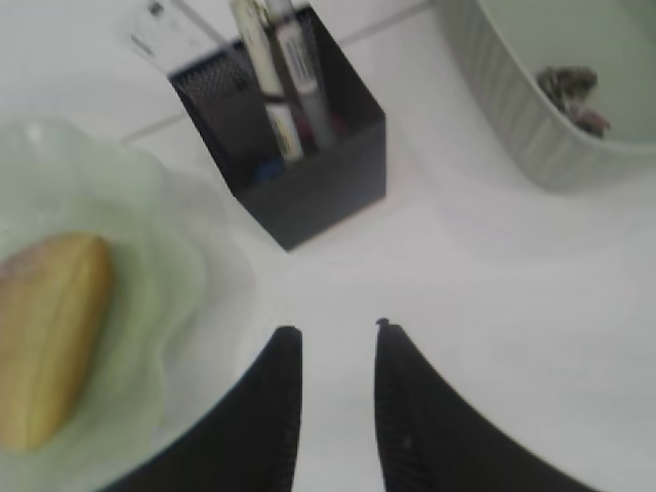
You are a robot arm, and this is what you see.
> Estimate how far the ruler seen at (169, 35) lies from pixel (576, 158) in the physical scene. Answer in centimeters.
18.1 centimeters or so.
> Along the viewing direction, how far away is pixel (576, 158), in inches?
I'd say 8.8 inches.
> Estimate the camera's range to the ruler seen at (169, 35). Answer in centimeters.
The ruler seen at (169, 35) sits about 20.8 centimeters away.
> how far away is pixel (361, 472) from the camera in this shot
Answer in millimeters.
That's 269 millimeters.
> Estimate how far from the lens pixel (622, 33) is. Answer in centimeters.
That's 31.9 centimeters.
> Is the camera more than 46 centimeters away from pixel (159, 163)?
No.
